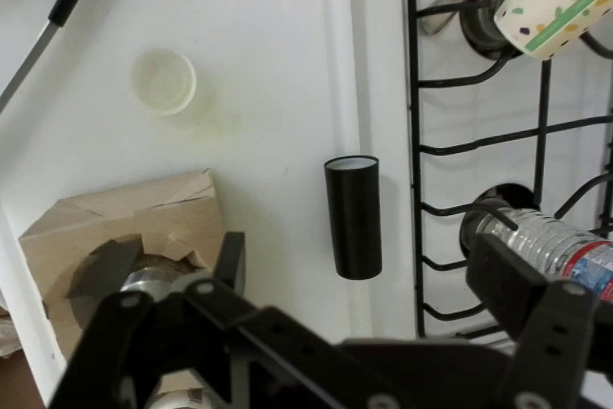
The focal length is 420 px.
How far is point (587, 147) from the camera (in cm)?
45.7
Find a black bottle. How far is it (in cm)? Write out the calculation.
Location: (355, 218)
Endpoints: (330, 218), (379, 217)
Size in the image = √((379 - 330)² + (218 - 217)²) = 49 px
Actual size ≈ 3.8 cm
Depth = focal length × actual size / size in the image = 420 × 3.8 / 49 = 32.6 cm
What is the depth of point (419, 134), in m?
0.387
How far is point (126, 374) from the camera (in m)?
0.085
